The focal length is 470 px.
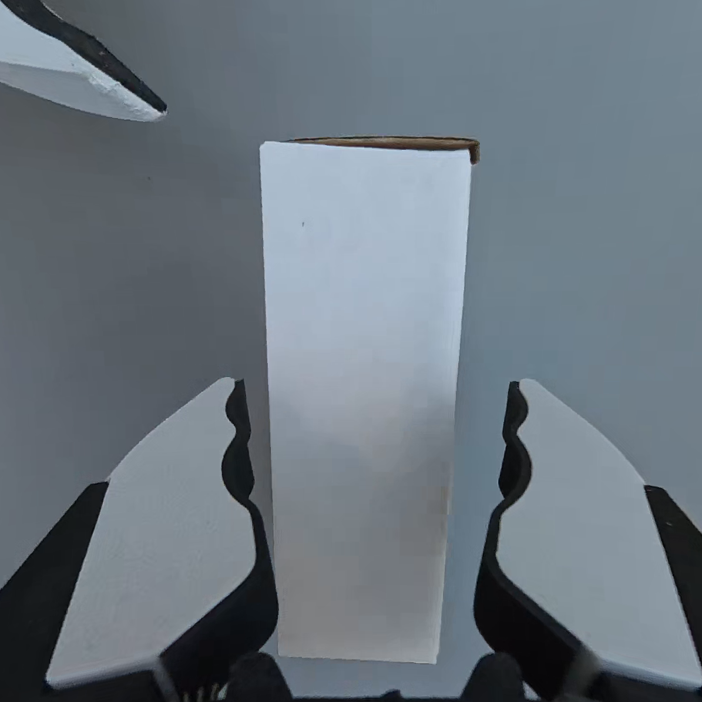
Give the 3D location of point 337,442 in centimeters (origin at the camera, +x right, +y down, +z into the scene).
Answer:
(-0.3, 2.7, 13.3)

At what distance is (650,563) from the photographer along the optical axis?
0.07 metres

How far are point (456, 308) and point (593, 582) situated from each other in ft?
0.25

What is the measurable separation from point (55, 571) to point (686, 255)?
25.7 centimetres

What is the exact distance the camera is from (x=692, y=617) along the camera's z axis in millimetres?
59

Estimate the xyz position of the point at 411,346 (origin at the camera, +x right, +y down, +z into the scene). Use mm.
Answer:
(17, 0, 127)

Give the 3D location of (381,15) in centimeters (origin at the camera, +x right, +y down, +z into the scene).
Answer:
(1.5, -13.7, 21.7)

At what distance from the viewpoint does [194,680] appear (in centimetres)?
6.2

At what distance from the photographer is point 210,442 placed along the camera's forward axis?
0.325ft

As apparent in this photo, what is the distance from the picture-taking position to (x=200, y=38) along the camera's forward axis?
22.6 cm

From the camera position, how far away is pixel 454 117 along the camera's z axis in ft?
0.72

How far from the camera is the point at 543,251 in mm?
221

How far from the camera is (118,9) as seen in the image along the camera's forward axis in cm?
22.8

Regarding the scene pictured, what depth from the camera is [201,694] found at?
6.4 centimetres
